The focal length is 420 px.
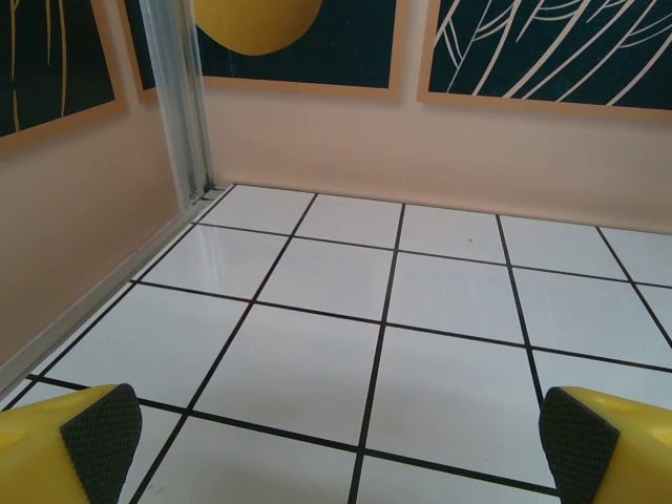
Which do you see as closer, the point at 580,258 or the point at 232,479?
the point at 232,479

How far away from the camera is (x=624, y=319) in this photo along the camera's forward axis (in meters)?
0.31

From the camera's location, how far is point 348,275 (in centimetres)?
34.7

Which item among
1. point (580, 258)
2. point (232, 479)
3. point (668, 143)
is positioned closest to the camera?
point (232, 479)

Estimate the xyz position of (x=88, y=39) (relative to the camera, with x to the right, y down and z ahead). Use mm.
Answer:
(-212, -186, 355)

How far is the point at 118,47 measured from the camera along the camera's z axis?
388mm

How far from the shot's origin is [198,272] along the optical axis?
346 mm

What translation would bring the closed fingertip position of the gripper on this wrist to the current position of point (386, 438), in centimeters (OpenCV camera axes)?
(2.7, 6.5, 12.9)

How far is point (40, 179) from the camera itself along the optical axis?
0.32 metres

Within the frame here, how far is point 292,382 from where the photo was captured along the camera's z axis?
0.25 m

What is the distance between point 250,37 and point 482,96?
0.25 metres

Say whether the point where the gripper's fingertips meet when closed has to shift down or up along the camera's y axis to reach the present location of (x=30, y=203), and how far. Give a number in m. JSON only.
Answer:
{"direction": "up", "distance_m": 0.072}

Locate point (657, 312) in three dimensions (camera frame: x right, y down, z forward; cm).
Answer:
(24.8, 4.4, 31.5)

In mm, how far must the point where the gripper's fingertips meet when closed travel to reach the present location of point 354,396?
160

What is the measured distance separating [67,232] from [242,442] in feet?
0.79

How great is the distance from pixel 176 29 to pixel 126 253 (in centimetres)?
24.1

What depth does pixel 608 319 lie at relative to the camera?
307 mm

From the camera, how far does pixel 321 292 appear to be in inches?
12.86

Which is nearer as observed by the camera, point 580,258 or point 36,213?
point 36,213

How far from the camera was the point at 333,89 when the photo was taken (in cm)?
45.3

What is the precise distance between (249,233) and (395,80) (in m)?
0.22

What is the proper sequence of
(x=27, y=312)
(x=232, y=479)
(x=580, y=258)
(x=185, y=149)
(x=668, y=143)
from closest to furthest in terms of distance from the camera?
(x=232, y=479), (x=27, y=312), (x=580, y=258), (x=668, y=143), (x=185, y=149)

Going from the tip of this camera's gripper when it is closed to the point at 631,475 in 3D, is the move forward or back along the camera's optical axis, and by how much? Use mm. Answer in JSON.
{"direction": "back", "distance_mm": 27}

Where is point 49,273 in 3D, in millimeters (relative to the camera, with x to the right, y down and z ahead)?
(-223, 15, 322)

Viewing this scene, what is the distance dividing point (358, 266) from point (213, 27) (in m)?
0.31

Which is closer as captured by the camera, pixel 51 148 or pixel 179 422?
pixel 179 422

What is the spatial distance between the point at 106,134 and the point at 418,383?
0.35 metres
